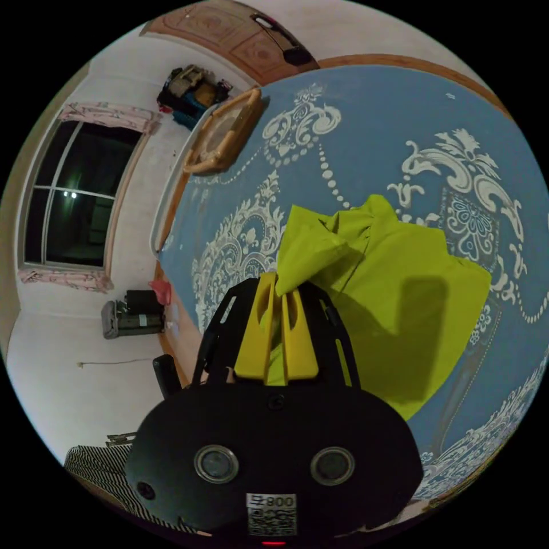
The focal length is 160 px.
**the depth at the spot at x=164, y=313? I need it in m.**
roughly 2.95 m

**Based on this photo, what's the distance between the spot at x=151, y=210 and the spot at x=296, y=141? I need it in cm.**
roughly 350 cm

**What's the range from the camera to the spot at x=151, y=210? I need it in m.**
roughly 2.48 m

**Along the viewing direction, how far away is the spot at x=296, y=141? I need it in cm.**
roughly 35 cm

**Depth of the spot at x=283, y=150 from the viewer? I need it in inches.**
roughly 15 in

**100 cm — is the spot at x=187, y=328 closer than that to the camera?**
no

